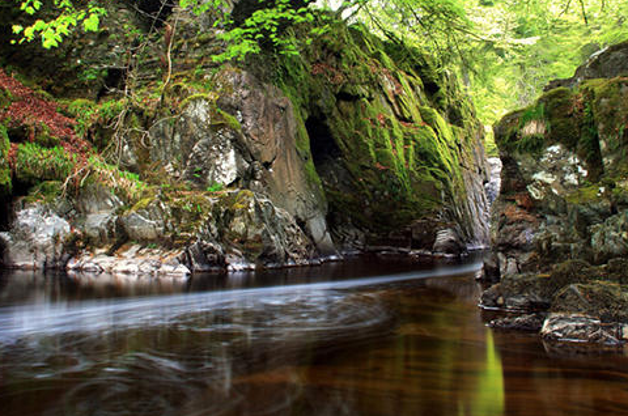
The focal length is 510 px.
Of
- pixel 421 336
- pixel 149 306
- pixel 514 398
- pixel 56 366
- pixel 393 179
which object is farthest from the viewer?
pixel 393 179

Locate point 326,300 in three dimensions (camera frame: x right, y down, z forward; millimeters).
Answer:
(148, 1028, 5894)

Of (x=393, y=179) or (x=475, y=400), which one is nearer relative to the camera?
(x=475, y=400)

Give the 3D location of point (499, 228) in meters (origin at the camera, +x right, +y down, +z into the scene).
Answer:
(2.27, 0.23, 6.21)

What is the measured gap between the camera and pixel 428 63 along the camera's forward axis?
17.5m

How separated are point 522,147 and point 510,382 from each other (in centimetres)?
427

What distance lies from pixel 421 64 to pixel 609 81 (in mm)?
12295

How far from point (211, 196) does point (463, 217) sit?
821 centimetres

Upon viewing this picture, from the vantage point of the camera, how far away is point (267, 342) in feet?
12.5

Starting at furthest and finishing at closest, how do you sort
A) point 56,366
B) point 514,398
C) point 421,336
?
1. point 421,336
2. point 56,366
3. point 514,398

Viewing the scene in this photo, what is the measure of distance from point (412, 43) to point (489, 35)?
2.64 m

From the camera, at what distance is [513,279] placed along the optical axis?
15.3 ft

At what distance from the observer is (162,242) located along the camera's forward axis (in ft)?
26.7

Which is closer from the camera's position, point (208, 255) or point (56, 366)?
point (56, 366)

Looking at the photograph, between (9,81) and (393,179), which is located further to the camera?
(393,179)

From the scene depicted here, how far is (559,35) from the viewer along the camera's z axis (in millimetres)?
14859

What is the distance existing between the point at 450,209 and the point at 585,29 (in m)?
7.69

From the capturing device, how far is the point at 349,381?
108 inches

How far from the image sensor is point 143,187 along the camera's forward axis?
8643 mm

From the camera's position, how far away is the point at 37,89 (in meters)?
11.1

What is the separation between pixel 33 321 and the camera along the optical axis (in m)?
4.43

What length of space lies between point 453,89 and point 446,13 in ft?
28.3

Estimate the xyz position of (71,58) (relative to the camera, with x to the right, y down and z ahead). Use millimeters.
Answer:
(-5523, -3444, 11468)
